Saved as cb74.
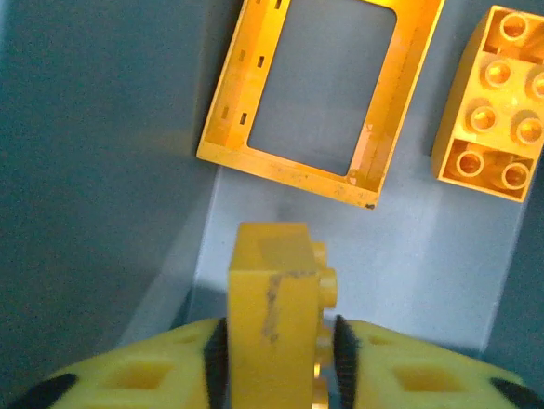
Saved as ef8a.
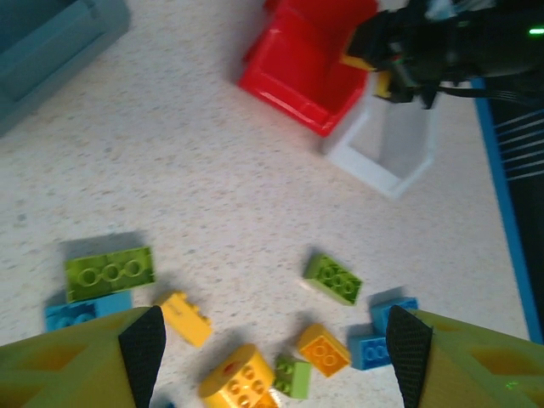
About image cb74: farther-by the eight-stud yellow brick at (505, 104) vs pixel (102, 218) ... 4.7 cm
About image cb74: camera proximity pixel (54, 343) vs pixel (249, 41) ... Pixel (54, 343)
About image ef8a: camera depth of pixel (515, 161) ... 63.9 cm
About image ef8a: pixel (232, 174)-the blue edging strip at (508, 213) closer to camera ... Pixel (232, 174)
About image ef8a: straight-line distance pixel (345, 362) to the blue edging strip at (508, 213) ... 49.6 cm
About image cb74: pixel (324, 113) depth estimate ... 15.2 cm
